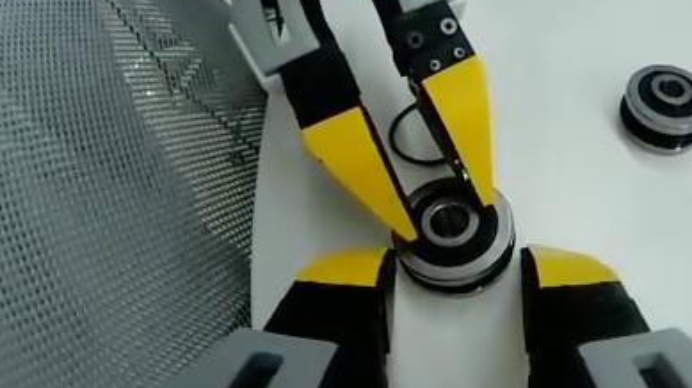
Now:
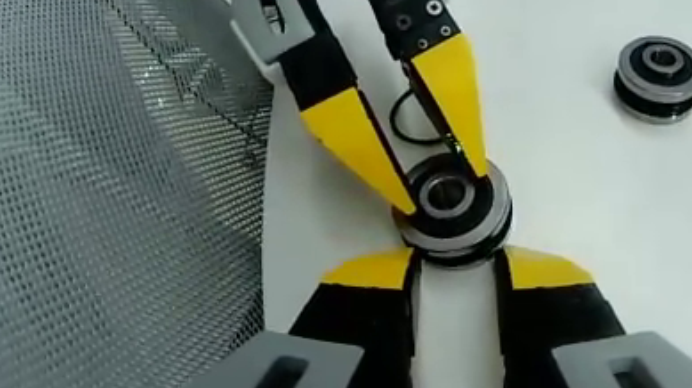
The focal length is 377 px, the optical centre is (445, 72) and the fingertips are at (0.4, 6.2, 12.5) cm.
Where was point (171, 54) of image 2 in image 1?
[163, 47]
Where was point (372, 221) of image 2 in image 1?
[369, 242]
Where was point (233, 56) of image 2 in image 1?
[228, 57]
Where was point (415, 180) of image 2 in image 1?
[417, 204]
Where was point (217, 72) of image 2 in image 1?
[211, 72]
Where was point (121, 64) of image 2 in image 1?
[113, 61]
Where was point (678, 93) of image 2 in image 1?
[685, 125]
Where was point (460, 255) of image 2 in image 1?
[463, 284]
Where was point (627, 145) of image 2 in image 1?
[632, 172]
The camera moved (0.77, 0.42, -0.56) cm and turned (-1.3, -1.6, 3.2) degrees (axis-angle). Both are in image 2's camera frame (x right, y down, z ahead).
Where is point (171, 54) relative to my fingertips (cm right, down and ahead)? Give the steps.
In image 1: (163, 47)
Lens distortion: too large to triangulate
Depth by eye ~ 18.3 cm
Right of the camera ~ -16.5 cm
Down from the camera ~ -1.1 cm
From the fingertips = (right, down, depth) - fingertips = (-16.5, -1.1, 18.3) - (0.4, 6.2, 12.5) = (-16.9, -7.3, 5.8) cm
Between the fingers? no
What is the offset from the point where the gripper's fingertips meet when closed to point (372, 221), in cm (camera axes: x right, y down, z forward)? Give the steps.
In image 1: (369, 242)
Lens distortion: significant, but it mostly cancels in the depth
Corrected for the turn = (369, 242) rotated by (1.3, 1.6, -3.2) degrees = (390, 235)
Disparity in x = 390 - 372 = 18 px
Pixels from centre = 390 - 445 = -55 px
Depth = (focal length * move right - pixels from centre * move ahead) / disparity = (377 * 0.77 - (-55) * (-0.56)) / 18 = (290.29 - 30.8) / 18 = 259.49 / 18 = 14.4 cm
Right of the camera ~ -3.0 cm
Down from the camera ~ 6.1 cm
From the fingertips = (right, down, depth) - fingertips = (-3.0, 6.1, 14.4) - (0.4, 6.2, 12.5) = (-3.4, -0.1, 1.9) cm
Between the fingers? no
